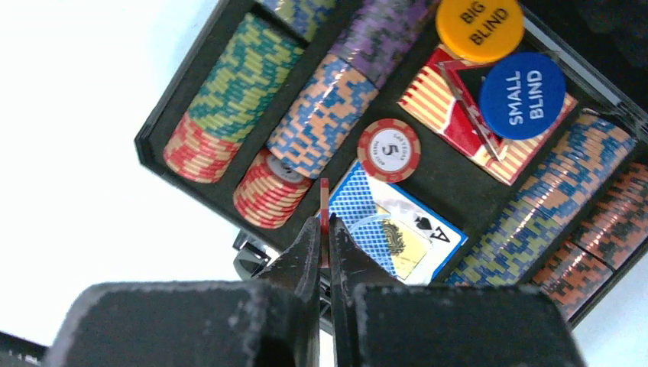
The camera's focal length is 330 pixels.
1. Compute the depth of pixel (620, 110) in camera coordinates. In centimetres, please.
20.8 centimetres.
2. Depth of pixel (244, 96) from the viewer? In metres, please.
0.189 metres.
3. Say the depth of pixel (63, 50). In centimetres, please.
24.2 centimetres.
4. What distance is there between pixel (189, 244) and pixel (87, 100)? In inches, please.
5.4 inches.
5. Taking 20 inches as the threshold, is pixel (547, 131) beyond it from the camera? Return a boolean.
False
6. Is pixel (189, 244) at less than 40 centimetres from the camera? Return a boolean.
True
